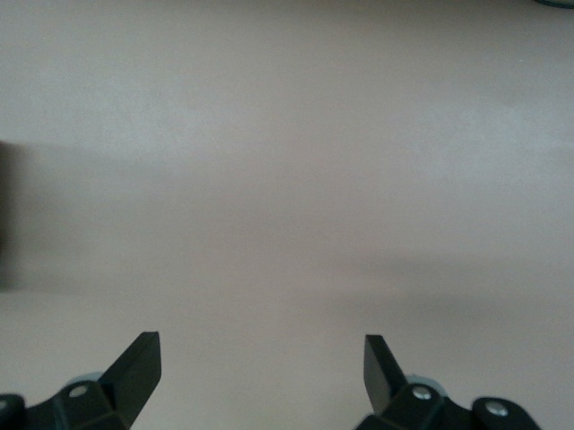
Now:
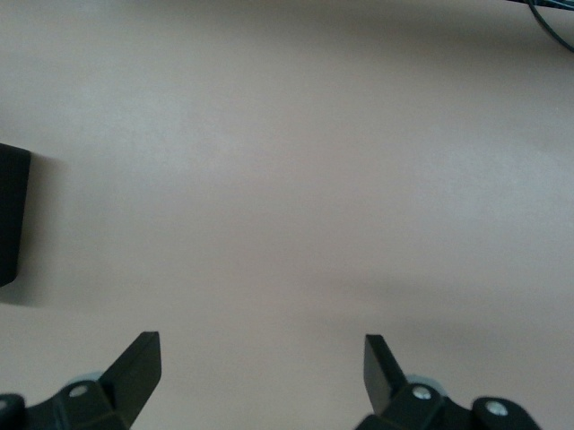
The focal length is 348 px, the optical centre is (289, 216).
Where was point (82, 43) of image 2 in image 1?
[34, 22]
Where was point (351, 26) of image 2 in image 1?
out of view
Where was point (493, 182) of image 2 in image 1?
[461, 139]
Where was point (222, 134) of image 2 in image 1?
[187, 109]
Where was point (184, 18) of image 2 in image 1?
out of view
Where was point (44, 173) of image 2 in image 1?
[11, 160]
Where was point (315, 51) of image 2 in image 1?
[273, 17]
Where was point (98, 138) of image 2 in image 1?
[62, 121]
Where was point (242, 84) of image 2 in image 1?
[202, 56]
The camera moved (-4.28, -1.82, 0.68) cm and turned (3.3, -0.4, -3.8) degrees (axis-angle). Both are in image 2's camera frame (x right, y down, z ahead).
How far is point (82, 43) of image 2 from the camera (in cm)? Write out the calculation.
Same point in image 1: (34, 22)
Lens distortion: small
Without the rotation = (34, 22) rotated by (-3.3, 0.4, 3.8) degrees = (58, 33)
Parallax in x = 58 - 82 = -24 px
Pixels from centre = 58 - 289 = -231 px
Depth = (focal length * move right - pixels from centre * move ahead) / parallax = (348 * (-4.28) - (-231) * 0.68) / (-24) = (-1489.44 - (-157.08)) / (-24) = -1332.36 / (-24) = 55.5 cm
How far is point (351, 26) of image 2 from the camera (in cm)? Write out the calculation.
Same point in image 1: out of view, so can't triangulate
Depth ≈ 55.2 cm
